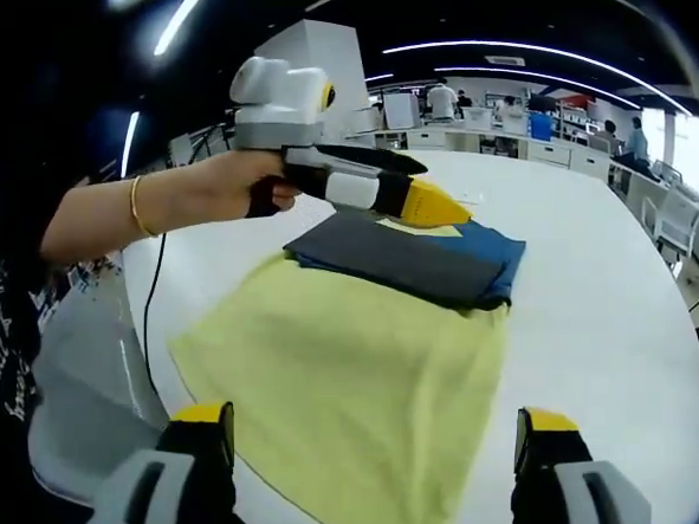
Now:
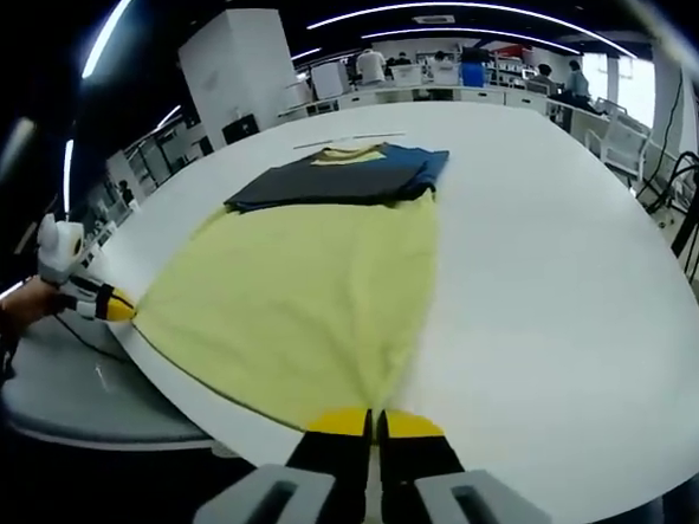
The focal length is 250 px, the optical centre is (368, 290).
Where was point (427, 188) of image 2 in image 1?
[503, 302]
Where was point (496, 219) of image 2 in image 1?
[562, 357]
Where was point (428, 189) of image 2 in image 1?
[504, 303]
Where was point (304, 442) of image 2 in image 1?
on the gripper
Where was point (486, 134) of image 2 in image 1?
[561, 217]
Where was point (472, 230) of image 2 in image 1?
[537, 369]
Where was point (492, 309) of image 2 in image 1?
hidden
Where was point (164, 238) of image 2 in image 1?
[210, 260]
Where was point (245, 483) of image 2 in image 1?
on the gripper
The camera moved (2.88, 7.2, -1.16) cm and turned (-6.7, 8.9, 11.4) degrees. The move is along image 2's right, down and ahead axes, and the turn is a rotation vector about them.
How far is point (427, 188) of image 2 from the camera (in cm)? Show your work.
Match in image 1: (503, 302)
Lens distortion: too large to triangulate
Estimated depth ≈ 25.3 cm
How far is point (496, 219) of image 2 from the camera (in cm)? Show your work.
Match in image 1: (562, 357)
Lens distortion: too large to triangulate
Estimated depth ≈ 20.5 cm
